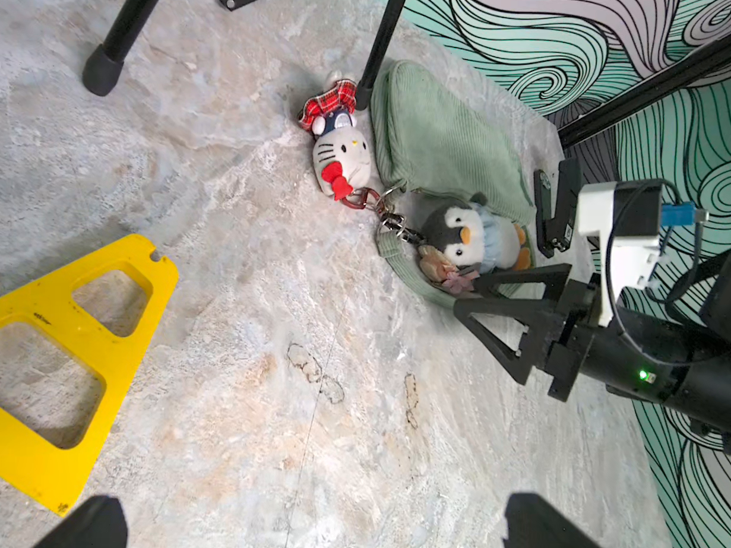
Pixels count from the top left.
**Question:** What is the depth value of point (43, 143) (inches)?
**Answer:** 8.2 inches

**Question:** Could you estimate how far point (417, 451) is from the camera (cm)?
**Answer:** 34.2 centimetres

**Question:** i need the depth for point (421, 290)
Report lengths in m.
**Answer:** 0.405 metres

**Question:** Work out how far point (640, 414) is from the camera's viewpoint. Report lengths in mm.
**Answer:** 753 millimetres

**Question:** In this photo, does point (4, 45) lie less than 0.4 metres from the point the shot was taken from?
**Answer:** Yes

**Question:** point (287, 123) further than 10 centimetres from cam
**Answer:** Yes

